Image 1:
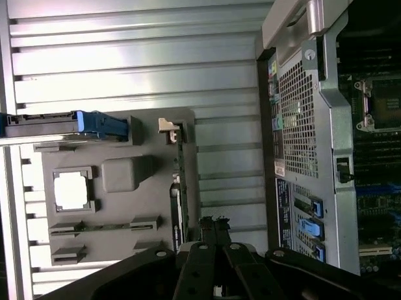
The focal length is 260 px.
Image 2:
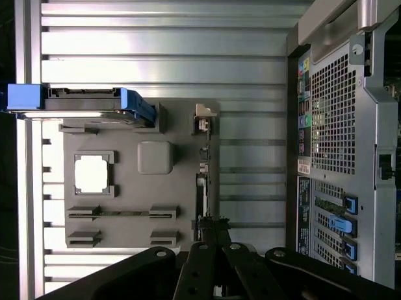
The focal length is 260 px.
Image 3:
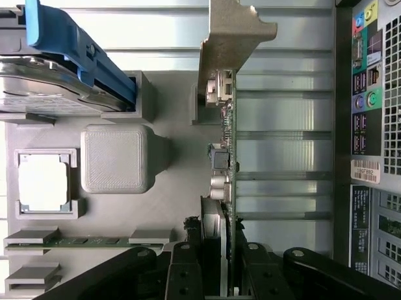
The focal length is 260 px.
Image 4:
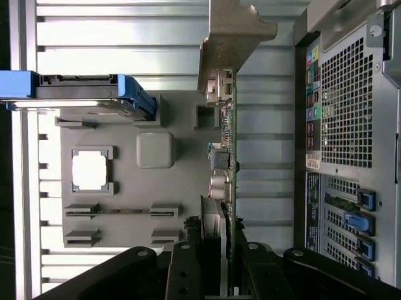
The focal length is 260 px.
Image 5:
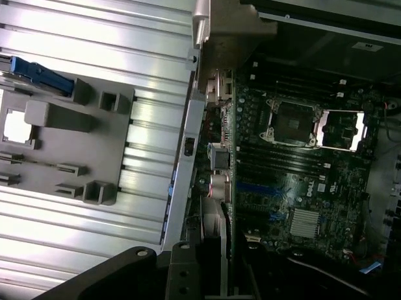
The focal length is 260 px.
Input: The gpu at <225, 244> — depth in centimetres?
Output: 11.5 cm, roughly.
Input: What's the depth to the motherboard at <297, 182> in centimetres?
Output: Somewhere near 42.2 cm.
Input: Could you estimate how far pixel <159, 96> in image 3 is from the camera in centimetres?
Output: Looks like 24.4 cm.
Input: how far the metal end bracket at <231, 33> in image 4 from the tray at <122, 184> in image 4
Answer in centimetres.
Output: It's about 28.8 cm.
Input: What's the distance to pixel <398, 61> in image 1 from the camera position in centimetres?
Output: Close to 34.4 cm.
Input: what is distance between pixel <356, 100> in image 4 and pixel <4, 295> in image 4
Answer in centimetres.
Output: Close to 166.1 cm.
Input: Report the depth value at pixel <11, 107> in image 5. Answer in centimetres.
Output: Its depth is about 41.9 cm.
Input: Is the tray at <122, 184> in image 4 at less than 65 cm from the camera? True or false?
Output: True.
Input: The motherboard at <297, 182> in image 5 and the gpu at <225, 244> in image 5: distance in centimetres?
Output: Roughly 34.2 cm.
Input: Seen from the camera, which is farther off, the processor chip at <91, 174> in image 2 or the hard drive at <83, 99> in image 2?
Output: the processor chip
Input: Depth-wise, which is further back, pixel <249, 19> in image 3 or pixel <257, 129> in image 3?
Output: I'd go with pixel <257, 129> in image 3.
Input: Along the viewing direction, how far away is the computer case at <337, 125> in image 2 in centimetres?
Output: Maybe 25.2 cm.
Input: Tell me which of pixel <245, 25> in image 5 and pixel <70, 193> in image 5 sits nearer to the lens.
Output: Looks like pixel <245, 25> in image 5.
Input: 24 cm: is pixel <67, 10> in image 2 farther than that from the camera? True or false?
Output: True.
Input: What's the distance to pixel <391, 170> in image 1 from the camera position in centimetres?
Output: It's about 34.7 cm away.
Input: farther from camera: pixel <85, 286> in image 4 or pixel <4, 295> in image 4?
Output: It would be pixel <4, 295> in image 4.
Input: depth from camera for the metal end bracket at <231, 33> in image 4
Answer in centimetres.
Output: Maybe 9.4 cm.
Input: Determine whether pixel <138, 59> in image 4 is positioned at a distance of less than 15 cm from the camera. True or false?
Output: False.
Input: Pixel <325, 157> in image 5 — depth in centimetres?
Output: Estimated at 42.1 cm.
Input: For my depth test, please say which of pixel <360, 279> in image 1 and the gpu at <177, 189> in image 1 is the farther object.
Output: The gpu at <177, 189> in image 1 is the farther one.
